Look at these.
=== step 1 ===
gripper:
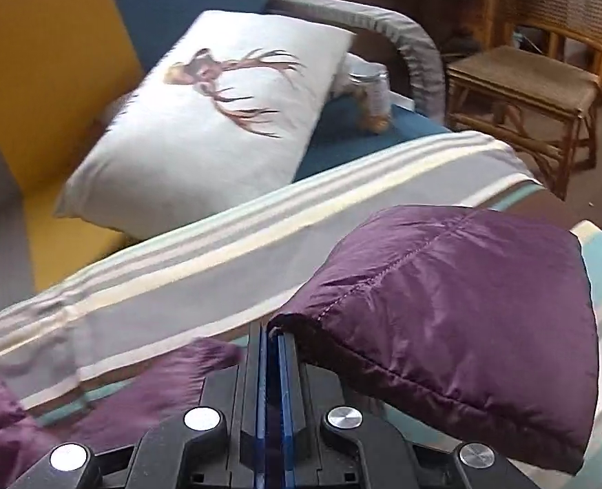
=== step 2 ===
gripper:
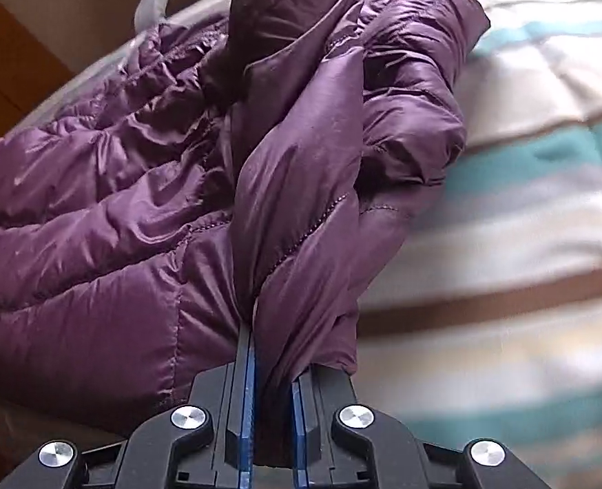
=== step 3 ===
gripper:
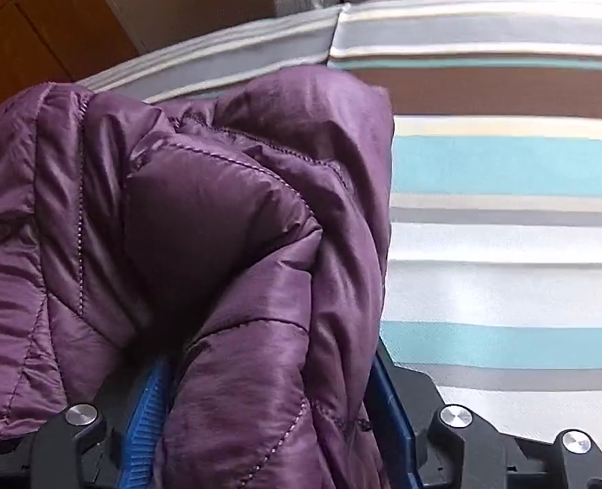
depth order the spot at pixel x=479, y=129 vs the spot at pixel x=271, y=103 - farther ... spot at pixel x=479, y=129
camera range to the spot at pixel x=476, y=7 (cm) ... 28
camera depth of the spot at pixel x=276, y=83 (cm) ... 11
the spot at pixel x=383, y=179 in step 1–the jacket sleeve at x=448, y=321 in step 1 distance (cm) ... 23
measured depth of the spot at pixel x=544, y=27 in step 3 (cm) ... 24
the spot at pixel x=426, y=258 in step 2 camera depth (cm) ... 19
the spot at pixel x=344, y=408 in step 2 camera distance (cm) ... 9
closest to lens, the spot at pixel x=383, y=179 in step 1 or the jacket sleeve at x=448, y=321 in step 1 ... jacket sleeve at x=448, y=321 in step 1
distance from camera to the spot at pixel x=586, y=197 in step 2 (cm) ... 16
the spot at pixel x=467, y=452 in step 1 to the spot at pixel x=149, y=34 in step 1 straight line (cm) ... 100
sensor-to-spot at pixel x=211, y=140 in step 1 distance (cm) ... 54
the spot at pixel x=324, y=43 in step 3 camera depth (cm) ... 30
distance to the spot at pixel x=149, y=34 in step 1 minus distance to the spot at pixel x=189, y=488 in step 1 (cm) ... 77
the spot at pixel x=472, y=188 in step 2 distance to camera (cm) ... 20
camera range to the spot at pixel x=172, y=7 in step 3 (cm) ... 132
